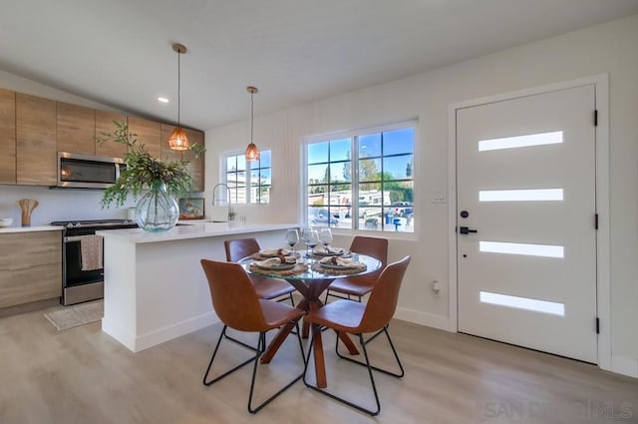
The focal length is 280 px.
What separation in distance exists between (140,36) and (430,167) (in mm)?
3047

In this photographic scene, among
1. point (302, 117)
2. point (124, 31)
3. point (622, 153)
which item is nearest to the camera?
point (622, 153)

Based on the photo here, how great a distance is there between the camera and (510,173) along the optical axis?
2.43 meters

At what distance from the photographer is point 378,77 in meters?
3.00

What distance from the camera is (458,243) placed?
2662 millimetres

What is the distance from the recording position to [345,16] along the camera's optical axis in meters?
2.17

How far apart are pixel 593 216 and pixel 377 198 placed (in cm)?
181

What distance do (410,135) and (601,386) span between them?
2.45 metres

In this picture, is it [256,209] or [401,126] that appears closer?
[401,126]

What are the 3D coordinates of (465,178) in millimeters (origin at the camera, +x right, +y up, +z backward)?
(1355, 314, -2631)

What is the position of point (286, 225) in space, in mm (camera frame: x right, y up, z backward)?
(-409, -176, -3576)

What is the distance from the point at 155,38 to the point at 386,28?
7.03 feet

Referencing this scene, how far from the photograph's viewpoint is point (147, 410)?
165 centimetres

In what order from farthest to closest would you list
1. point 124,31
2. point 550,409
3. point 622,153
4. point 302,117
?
point 302,117
point 124,31
point 622,153
point 550,409

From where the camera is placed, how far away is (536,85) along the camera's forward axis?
2.31 meters

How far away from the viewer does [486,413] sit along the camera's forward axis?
1.62 meters

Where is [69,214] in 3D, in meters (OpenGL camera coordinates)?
(-3.53, -0.04, -4.00)

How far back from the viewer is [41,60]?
3273mm

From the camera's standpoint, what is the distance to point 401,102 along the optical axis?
299cm

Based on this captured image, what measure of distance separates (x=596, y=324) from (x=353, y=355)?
1821 millimetres

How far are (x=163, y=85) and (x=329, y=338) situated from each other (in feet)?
11.8

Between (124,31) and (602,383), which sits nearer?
(602,383)
